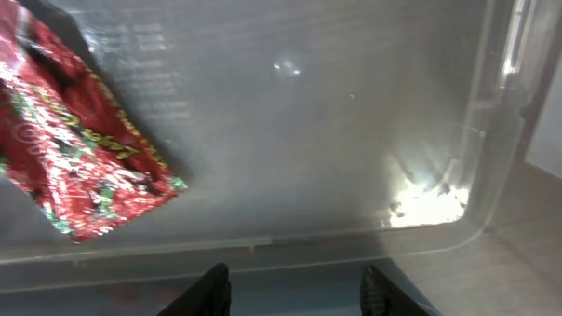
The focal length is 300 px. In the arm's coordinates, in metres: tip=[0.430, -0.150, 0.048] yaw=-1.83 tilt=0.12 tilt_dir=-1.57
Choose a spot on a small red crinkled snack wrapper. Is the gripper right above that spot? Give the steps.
Small red crinkled snack wrapper: at (79, 158)
Going straight down, the gripper lands at: (282, 198)
Error right in the picture ≈ -0.081 m
Error up in the picture ≈ 0.025 m
Picture right, in the arm's axes = (cos(yaw), sin(yaw)) = (cos(-1.83), sin(-1.83)) = (-0.256, -0.967)
Picture up, in the arm's axes = (-sin(yaw), cos(yaw)) = (0.967, -0.256)
Move = error right × picture right + error up × picture up = -0.081 × (-0.256, -0.967) + 0.025 × (0.967, -0.256) = (0.045, 0.072) m
Goal = tip + move = (0.430, -0.150) + (0.045, 0.072) = (0.475, -0.078) m
Length of the move = √(0.045² + 0.072²) = 0.085 m
Lined up (within 0.02 m)? 0.085 ≥ 0.02, so no
